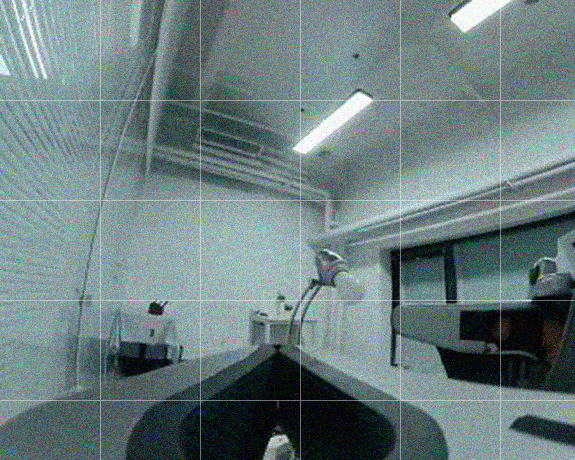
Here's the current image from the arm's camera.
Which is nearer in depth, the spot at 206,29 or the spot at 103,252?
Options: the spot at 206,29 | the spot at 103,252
the spot at 103,252
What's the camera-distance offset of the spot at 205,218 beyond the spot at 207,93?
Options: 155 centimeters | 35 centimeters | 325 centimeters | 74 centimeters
74 centimeters
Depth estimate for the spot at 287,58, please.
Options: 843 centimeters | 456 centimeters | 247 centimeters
247 centimeters
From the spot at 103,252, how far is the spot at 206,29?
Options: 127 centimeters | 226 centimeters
226 centimeters
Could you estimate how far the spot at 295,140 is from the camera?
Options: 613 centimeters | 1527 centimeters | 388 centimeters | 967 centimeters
388 centimeters
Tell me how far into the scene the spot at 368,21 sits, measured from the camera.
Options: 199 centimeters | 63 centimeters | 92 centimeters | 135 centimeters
199 centimeters
